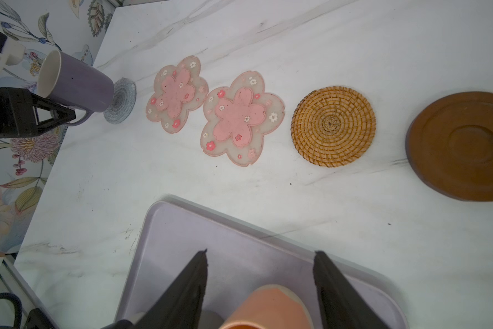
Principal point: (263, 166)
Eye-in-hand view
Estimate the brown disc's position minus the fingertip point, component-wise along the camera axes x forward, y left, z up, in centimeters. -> (9.8, -22.1, 6.4)
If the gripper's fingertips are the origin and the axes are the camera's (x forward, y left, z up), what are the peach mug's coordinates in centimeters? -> (8.2, -1.0, -8.1)
